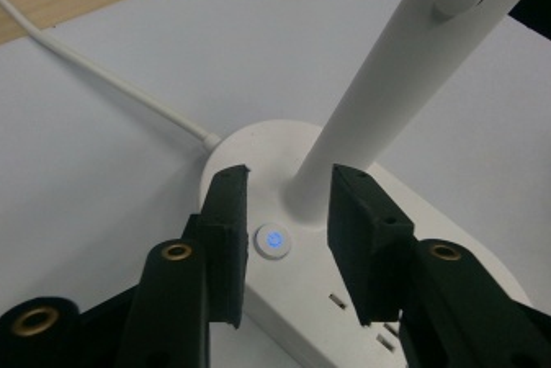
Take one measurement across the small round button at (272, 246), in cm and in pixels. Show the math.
Real size ≈ 1.5 cm
Endpoints: (272, 224), (272, 259)
Apparent size = 259 - 224 = 35 px
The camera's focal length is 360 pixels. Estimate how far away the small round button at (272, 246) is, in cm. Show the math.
Distance from the camera = focal length * real size / apparent size = 360 * 1.5 / 35 = 15.4 cm
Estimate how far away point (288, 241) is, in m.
0.153
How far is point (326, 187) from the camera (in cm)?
13.7
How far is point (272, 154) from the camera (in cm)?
17.8
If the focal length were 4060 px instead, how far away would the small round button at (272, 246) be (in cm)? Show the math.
Distance from the camera = focal length * real size / apparent size = 4060 * 1.5 / 35 = 174.0 cm
